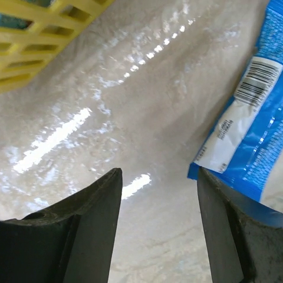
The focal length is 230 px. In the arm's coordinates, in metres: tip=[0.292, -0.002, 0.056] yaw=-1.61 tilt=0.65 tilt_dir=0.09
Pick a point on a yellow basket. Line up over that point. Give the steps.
Yellow basket: at (20, 24)
Going straight down, the gripper lands at: (164, 154)
Gap right in the picture: about -0.058 m
Gap up in the picture: about 0.081 m
Picture right, in the arm's axes = (cos(yaw), sin(yaw)) = (cos(-1.61), sin(-1.61)) = (-0.039, -0.999)
Picture up, in the arm's axes = (-sin(yaw), cos(yaw)) = (0.999, -0.039)
Move = gap right * picture right + gap up * picture up = -0.058 * (-0.039, -0.999) + 0.081 * (0.999, -0.039) = (0.083, 0.055) m
Goal = tip + move = (0.292, -0.002) + (0.083, 0.055) = (0.375, 0.053) m
Length of the move = sqrt(0.083^2 + 0.055^2) = 0.100 m
Lined up before moving (within 0.02 m)? 0.100 >= 0.02, so no
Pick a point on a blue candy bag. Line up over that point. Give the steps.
Blue candy bag: at (275, 100)
Going straight down, the gripper lands at: (164, 154)
Gap right in the picture: about 0.074 m
Gap up in the picture: about 0.046 m
Picture right, in the arm's axes = (cos(yaw), sin(yaw)) = (cos(-1.61), sin(-1.61)) = (-0.039, -0.999)
Picture up, in the arm's axes = (-sin(yaw), cos(yaw)) = (0.999, -0.039)
Move = gap right * picture right + gap up * picture up = 0.074 * (-0.039, -0.999) + 0.046 * (0.999, -0.039) = (0.043, -0.076) m
Goal = tip + move = (0.292, -0.002) + (0.043, -0.076) = (0.335, -0.078) m
Length of the move = sqrt(0.043^2 + (-0.076)^2) = 0.087 m
Lined up before moving (within 0.02 m)? 0.087 >= 0.02, so no
